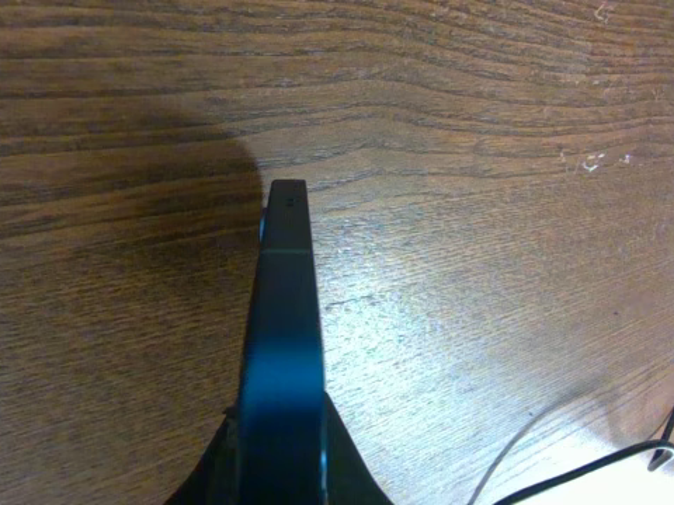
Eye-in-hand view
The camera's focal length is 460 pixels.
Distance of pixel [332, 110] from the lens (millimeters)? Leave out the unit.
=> 115
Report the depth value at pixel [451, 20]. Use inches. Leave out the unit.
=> 5.1
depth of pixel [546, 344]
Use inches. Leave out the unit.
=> 8.9
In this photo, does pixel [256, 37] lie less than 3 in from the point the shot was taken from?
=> nope
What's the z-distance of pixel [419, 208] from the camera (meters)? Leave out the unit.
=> 0.144
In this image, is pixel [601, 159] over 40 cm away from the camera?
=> nope
